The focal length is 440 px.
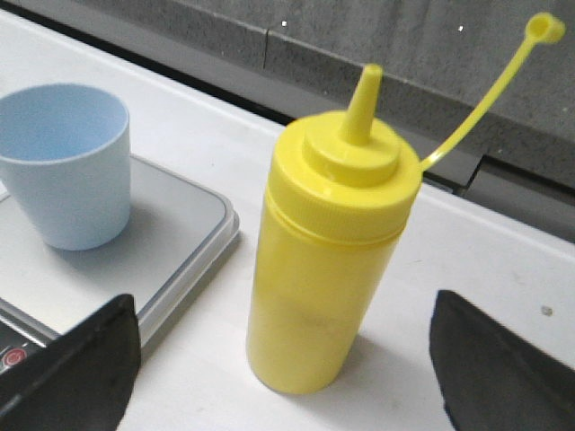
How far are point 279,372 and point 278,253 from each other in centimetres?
10.0

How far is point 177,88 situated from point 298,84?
0.15m

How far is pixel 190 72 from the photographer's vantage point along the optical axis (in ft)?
1.66

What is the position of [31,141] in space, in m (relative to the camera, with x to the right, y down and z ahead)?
(-0.151, -0.038, 0.266)

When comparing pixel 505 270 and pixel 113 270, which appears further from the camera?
pixel 505 270

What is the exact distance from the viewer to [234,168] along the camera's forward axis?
412mm

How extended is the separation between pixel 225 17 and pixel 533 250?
35.0cm

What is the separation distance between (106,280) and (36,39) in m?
0.41

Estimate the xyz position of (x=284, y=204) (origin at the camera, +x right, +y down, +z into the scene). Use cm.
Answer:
(0.0, 0.0, 17.0)

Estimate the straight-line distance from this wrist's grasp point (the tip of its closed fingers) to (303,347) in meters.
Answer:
0.12

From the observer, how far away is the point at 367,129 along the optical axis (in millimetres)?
166

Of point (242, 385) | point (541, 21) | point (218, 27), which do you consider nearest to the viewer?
point (541, 21)

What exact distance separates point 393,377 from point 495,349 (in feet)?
0.72

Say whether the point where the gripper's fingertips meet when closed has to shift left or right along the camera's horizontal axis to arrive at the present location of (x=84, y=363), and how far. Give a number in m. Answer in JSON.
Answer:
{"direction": "left", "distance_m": 0.042}

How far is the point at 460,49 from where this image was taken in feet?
1.45

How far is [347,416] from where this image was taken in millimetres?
265

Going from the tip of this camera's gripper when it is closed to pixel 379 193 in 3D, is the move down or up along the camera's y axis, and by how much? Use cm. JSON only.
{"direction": "up", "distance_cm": 3.6}

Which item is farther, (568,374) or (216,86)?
(216,86)

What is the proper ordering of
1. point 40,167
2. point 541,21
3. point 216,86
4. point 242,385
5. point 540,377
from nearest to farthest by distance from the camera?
point 540,377 → point 541,21 → point 40,167 → point 242,385 → point 216,86

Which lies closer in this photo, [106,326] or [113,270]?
[106,326]

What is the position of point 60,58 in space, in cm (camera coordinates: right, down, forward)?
(-25.7, -16.8, 51.3)

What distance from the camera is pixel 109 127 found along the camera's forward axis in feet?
0.89

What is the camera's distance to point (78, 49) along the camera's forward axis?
53.1cm

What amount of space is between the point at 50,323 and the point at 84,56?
0.38m

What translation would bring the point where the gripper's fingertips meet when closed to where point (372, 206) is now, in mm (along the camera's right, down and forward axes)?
(29, -32, 43)

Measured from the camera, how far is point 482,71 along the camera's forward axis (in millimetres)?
412

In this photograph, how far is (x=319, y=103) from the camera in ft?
1.46
